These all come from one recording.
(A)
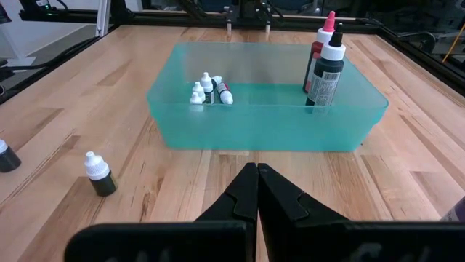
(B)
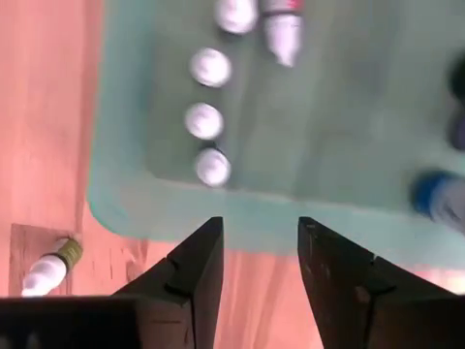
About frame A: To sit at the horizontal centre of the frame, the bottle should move left.
